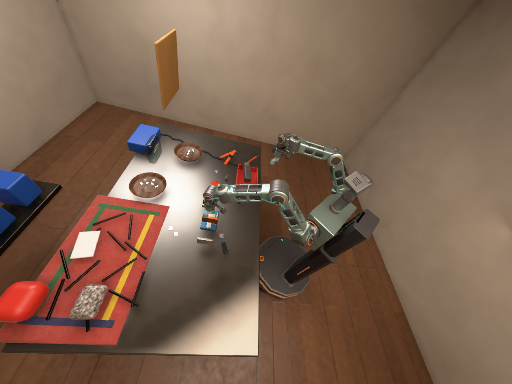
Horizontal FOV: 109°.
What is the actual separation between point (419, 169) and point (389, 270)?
1.279 m

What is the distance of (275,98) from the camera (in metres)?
2.720

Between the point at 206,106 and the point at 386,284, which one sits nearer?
the point at 386,284

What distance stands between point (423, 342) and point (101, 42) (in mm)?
4884

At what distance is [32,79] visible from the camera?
1.899 m

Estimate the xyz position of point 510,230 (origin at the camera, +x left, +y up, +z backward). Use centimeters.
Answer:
(-196.7, -29.8, -142.4)

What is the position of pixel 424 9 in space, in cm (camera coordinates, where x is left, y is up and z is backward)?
(-179.8, 194.7, -196.6)

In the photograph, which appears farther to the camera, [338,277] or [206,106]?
[206,106]

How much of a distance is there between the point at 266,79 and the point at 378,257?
281.4cm

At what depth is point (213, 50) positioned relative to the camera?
228.9cm

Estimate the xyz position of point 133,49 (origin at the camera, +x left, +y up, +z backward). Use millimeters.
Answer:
(1531, 1780, -2302)

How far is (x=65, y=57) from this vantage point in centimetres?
220.2

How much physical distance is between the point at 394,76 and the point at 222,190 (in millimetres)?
2996

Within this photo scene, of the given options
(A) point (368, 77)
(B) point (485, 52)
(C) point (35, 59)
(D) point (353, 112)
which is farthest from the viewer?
(D) point (353, 112)

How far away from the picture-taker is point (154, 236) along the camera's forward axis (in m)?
1.063

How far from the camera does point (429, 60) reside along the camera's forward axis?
2.300m

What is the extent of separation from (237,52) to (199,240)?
237.3 cm

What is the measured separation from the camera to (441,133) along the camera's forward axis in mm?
2017

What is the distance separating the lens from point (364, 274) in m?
2.206

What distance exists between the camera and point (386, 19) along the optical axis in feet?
6.670

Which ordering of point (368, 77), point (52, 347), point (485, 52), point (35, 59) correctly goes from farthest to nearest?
point (368, 77) > point (35, 59) > point (485, 52) > point (52, 347)

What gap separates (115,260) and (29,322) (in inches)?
12.87

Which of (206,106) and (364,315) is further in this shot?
(206,106)
